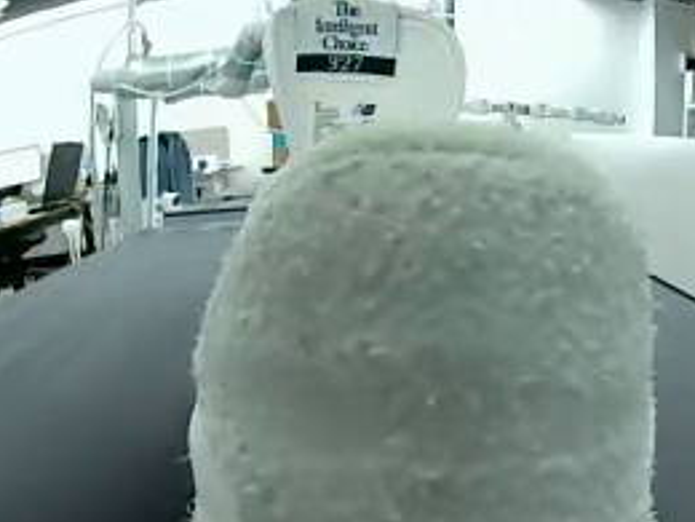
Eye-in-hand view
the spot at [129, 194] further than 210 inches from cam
no
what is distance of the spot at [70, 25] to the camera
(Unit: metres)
Its depth is about 4.585 metres.
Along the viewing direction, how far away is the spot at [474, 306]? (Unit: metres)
About 0.064 metres.
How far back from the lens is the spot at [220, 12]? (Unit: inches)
Approximately 179.1 inches.
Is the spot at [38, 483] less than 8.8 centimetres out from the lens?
no
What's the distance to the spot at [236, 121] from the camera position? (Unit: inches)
Estimated at 175.8 inches.
